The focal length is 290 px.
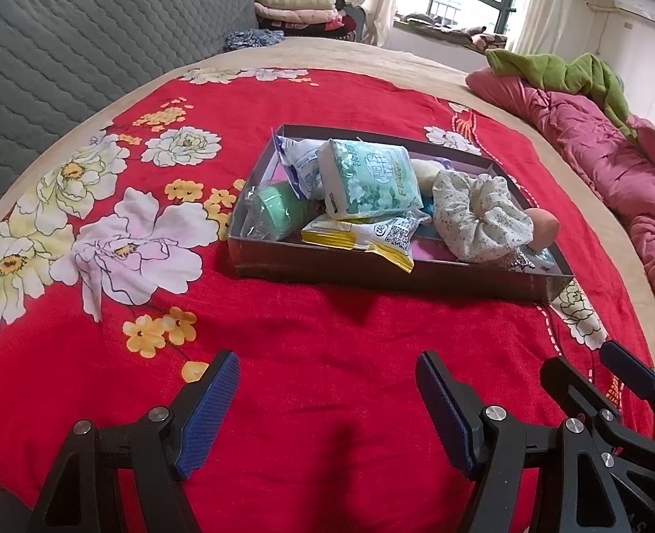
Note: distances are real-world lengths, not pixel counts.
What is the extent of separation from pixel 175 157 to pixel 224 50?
1101 millimetres

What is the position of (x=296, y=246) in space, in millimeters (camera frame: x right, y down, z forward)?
(-20, -13, 189)

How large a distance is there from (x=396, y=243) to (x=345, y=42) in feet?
5.404

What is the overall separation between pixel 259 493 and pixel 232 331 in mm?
98

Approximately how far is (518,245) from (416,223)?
77mm

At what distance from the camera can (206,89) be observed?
456 millimetres

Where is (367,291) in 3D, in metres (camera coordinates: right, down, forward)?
(0.029, 0.018, 0.208)

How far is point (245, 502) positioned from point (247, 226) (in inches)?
7.16

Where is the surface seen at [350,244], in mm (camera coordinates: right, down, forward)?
(15, -14, 185)

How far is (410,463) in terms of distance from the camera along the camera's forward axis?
13.4 centimetres

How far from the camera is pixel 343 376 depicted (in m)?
0.168

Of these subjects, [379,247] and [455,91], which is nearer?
[379,247]

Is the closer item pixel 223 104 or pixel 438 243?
pixel 438 243

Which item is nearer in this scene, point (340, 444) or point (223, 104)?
point (340, 444)

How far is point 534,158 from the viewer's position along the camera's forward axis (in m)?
0.479

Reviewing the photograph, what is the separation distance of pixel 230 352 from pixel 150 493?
2.76 inches

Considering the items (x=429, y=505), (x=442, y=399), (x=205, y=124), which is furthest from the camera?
(x=205, y=124)

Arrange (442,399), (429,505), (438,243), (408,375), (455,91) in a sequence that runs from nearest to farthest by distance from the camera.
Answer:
(442,399)
(429,505)
(408,375)
(438,243)
(455,91)

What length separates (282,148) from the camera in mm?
221

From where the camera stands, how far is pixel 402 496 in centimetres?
12.0

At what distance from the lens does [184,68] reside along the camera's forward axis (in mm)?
653

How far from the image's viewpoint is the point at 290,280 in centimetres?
20.8

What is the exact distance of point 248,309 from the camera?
184mm
